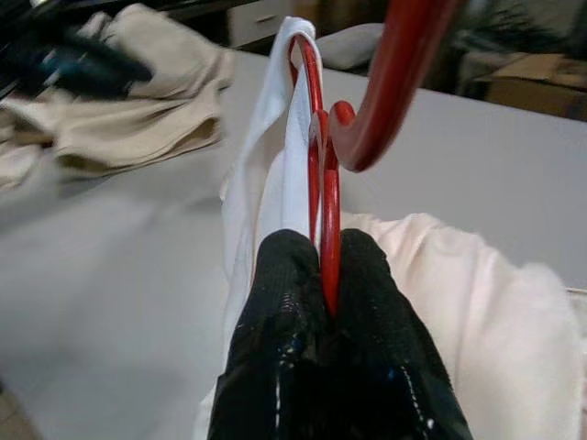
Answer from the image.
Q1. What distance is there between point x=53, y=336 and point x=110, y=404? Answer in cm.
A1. around 9.0 centimeters

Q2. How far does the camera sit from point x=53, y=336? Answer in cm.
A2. around 30.5 centimeters

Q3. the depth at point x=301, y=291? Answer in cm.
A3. around 6.7 centimeters

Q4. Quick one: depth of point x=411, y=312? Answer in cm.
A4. around 6.6 centimeters

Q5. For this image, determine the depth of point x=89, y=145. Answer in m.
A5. around 0.513 meters

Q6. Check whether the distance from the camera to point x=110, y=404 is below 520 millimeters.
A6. yes

